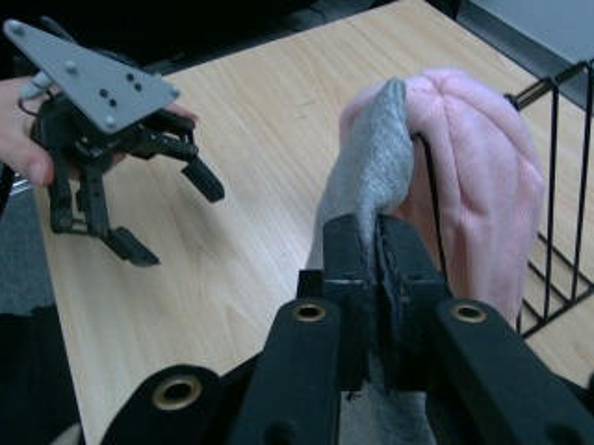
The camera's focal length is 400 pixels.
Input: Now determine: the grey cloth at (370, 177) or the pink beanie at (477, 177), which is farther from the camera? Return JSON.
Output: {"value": "pink beanie"}
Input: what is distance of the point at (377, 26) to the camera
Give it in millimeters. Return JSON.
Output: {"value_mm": 590}
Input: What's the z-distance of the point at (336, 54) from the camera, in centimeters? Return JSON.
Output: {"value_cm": 55.6}
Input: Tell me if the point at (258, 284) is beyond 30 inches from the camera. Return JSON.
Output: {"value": false}
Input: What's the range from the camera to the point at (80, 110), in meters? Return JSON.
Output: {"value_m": 0.251}
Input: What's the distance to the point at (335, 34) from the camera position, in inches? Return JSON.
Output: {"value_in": 23.0}
